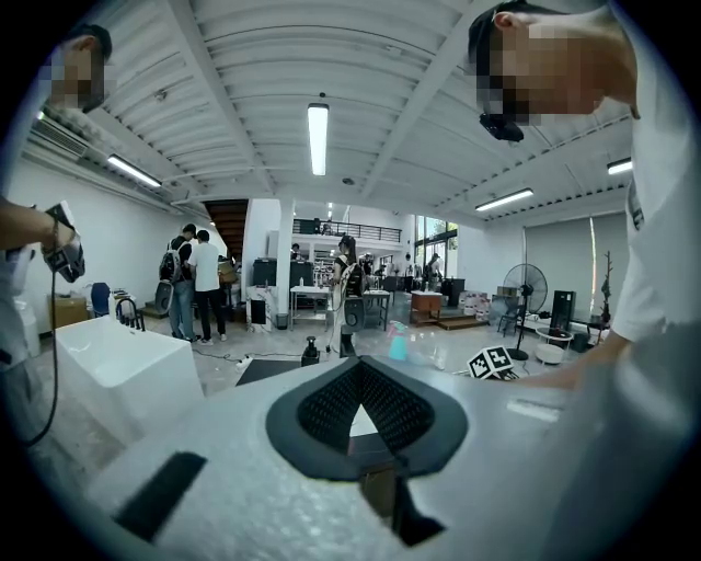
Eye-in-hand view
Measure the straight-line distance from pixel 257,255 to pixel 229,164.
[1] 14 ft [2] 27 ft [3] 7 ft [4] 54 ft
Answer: 3
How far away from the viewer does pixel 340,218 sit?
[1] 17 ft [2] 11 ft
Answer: 1
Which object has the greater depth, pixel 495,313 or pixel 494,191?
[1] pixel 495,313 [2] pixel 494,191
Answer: 1
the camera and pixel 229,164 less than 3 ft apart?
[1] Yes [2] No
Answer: 2
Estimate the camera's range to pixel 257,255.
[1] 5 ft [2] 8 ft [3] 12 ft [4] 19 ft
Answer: 3
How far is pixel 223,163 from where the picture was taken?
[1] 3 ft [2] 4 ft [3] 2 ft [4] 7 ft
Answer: 4
